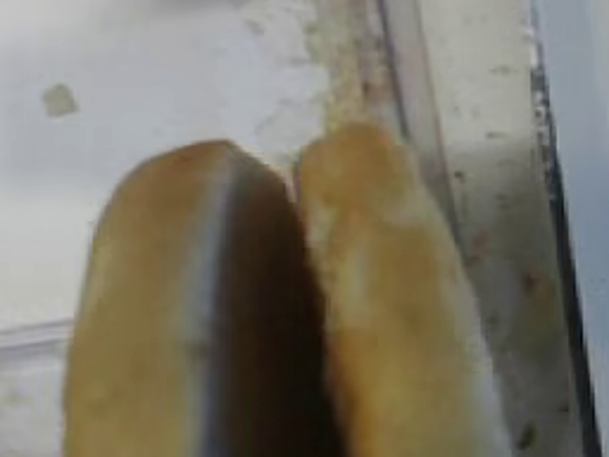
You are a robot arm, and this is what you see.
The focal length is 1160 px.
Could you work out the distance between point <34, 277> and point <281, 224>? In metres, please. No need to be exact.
0.09

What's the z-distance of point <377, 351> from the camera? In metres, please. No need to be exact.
0.11

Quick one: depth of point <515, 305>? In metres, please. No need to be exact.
0.19

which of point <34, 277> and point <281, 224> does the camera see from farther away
point <34, 277>

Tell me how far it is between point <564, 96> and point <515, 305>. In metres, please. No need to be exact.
0.04

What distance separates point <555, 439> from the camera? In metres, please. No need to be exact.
0.20

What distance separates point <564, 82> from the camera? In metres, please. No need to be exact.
0.18

